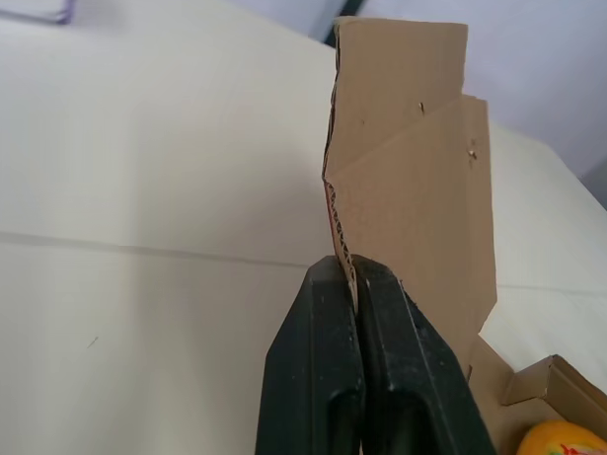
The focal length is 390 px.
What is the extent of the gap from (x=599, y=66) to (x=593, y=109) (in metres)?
0.09

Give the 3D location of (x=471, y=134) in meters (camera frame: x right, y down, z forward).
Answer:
(0.106, -0.059, 0.244)

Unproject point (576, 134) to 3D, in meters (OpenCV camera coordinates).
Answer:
(0.640, -0.217, 0.895)

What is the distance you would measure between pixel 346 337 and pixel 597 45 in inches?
40.06

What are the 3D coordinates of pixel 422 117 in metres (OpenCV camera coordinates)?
(0.050, -0.046, 0.163)

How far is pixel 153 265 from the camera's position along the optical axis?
208 millimetres

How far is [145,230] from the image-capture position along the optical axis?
0.22 metres

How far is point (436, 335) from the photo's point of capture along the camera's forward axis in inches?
2.59

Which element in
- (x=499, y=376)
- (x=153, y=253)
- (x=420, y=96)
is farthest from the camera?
(x=499, y=376)

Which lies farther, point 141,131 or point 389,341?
point 141,131

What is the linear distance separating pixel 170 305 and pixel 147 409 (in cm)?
5.1

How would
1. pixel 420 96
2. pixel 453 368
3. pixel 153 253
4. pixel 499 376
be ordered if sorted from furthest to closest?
pixel 499 376, pixel 153 253, pixel 420 96, pixel 453 368

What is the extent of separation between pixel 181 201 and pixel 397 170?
0.502 feet

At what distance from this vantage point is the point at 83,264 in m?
0.19

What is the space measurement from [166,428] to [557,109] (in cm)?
99.1

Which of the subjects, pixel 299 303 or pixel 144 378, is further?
pixel 144 378

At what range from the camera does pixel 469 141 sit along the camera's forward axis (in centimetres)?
24.1

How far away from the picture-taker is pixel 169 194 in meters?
0.24

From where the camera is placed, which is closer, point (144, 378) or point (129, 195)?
point (144, 378)

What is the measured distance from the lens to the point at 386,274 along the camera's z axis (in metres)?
0.08

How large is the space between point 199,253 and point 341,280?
16.6 centimetres

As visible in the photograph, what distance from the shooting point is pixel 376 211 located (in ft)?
0.41

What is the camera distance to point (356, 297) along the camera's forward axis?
0.241 feet
